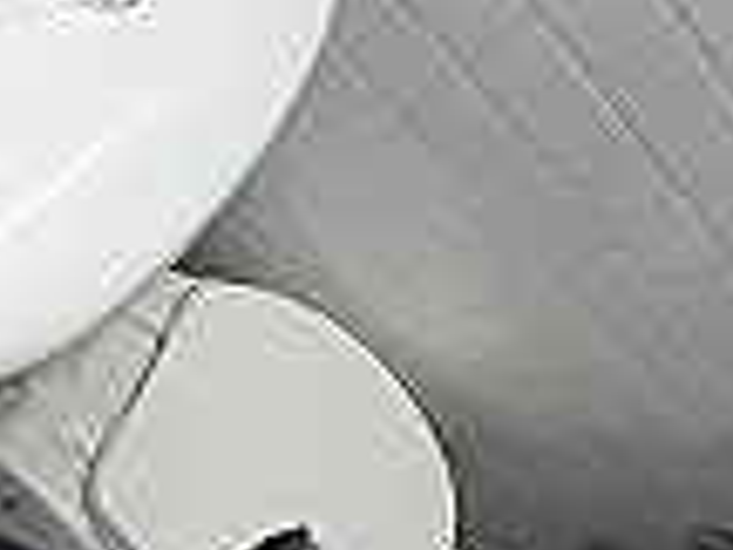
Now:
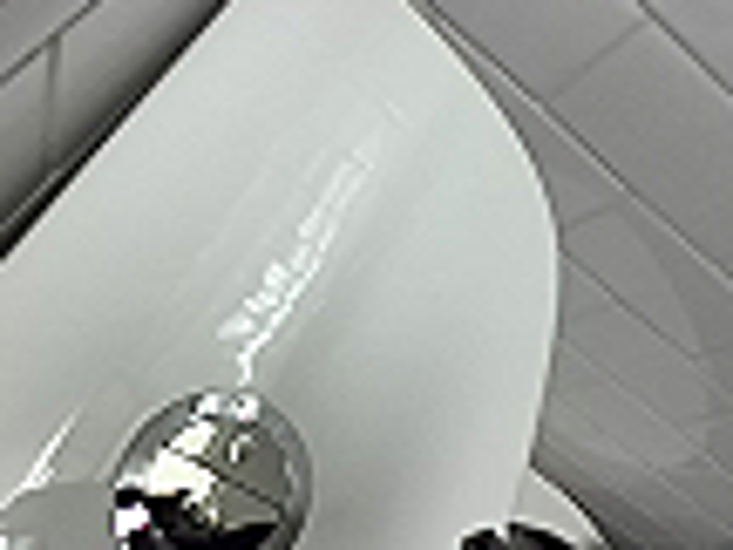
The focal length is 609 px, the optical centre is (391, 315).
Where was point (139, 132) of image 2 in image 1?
out of view
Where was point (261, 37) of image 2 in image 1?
out of view
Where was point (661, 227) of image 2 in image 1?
[430, 38]
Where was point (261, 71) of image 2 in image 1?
out of view
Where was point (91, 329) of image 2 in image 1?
out of view
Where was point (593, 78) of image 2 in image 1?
out of view
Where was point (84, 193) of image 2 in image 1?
out of view
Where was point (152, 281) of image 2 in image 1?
out of view
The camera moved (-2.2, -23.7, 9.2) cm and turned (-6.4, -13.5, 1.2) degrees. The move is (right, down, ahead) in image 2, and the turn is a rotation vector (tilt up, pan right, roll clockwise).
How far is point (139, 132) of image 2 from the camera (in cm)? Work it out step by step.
In image 1: out of view, so can't triangulate
Depth by eye ≈ 21.4 cm
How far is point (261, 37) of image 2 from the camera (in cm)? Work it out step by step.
In image 1: out of view, so can't triangulate
Depth by eye ≈ 24.8 cm
